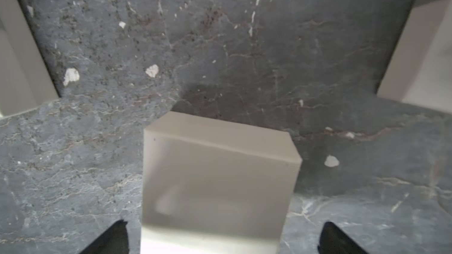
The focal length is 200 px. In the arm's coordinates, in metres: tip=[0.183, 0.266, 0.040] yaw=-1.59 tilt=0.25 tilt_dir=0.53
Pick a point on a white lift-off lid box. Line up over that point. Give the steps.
White lift-off lid box: pixel (226, 201)
Where the gripper would land: (228, 230)
Offset right in the picture ≈ 0.000 m
Offset up in the picture ≈ 0.019 m
Picture right, in the arm's axes = (cos(yaw), sin(yaw)) = (cos(-1.59), sin(-1.59)) = (-0.019, -1.000)
Picture up, in the arm's axes = (-sin(yaw), cos(yaw)) = (1.000, -0.019)
Move = offset right × picture right + offset up × picture up = 0.000 × (-0.019, -1.000) + 0.019 × (1.000, -0.019) = (0.019, 0.000) m
Goal = tip + move = (0.183, 0.266) + (0.019, 0.000) = (0.202, 0.266) m
Length of the move = √(0.019² + 0.000²) = 0.019 m
Lined up already (within 0.02 m)? 0.019 < 0.02, so yes
